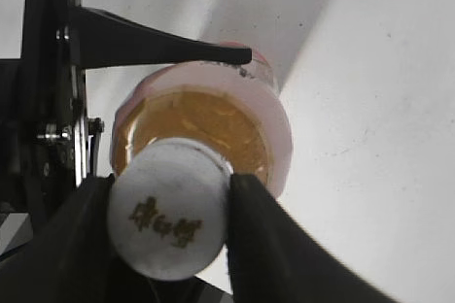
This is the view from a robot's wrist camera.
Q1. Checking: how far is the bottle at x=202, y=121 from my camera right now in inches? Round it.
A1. 5 inches

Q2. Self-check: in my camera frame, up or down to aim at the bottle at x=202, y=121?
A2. up

